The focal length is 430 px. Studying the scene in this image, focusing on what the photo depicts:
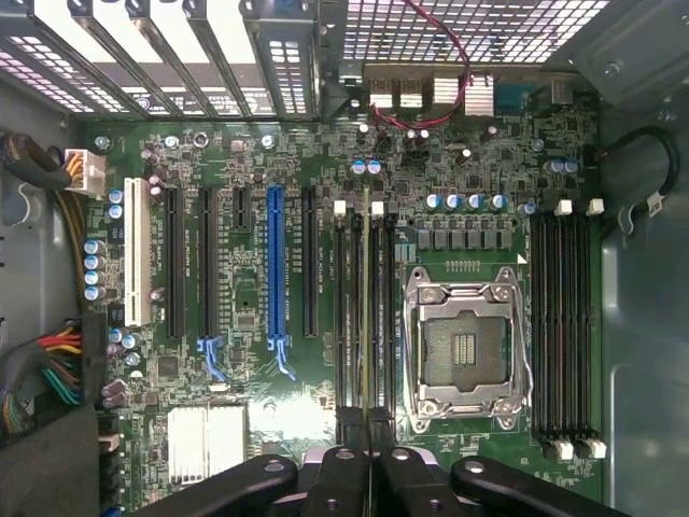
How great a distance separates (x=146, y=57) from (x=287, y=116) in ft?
0.30

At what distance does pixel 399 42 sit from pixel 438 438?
0.23 m

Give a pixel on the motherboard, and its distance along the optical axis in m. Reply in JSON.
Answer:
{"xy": [258, 399], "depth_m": 0.262}

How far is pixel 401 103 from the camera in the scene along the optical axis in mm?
254

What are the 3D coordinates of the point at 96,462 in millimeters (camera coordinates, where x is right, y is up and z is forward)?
(-137, -110, 232)

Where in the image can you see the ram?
[366,312]

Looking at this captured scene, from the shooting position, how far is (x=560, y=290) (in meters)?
0.27

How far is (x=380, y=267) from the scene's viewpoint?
0.871ft

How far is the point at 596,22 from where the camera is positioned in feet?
0.63

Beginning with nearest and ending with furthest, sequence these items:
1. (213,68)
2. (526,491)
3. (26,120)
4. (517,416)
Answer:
(526,491), (213,68), (26,120), (517,416)

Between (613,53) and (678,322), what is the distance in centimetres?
14.0

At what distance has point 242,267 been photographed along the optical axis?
0.26m

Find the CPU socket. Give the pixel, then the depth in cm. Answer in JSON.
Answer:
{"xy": [465, 350], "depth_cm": 26.6}

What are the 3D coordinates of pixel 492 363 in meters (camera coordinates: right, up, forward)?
(0.094, -0.063, 0.267)

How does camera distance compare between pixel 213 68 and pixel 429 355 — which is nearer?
pixel 213 68

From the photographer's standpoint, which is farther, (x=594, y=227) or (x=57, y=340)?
(x=594, y=227)

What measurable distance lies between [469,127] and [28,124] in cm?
24.7

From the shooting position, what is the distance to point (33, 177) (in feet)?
0.66

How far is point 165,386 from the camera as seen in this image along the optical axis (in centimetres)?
26.0

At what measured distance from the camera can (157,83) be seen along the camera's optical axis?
0.21 meters
